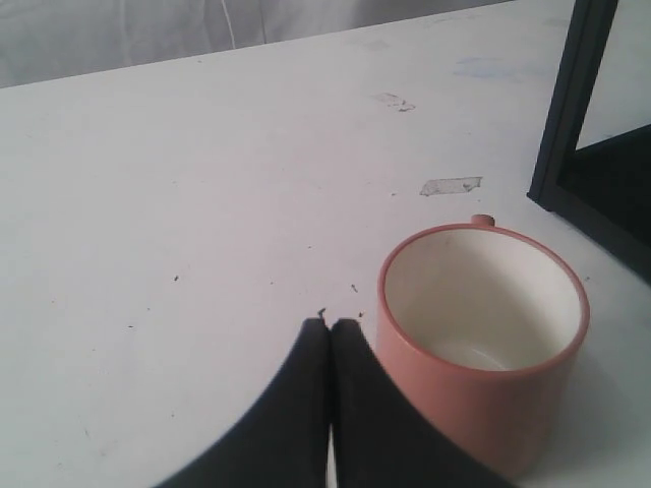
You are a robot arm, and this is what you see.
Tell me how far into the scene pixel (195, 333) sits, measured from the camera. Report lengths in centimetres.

roughly 30.6 centimetres

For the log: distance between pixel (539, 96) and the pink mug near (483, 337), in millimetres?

roughly 346 millimetres

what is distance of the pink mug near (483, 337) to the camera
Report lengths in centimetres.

roughly 27.4 centimetres

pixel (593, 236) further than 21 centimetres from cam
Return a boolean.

true

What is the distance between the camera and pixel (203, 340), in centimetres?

roughly 30.2 centimetres

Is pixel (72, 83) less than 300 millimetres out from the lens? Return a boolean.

false

